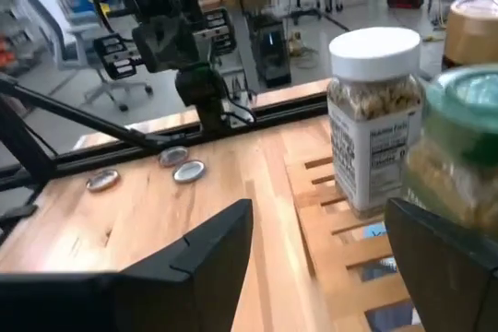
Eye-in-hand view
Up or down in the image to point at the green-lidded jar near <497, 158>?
Up.
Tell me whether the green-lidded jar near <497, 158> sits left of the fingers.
No.
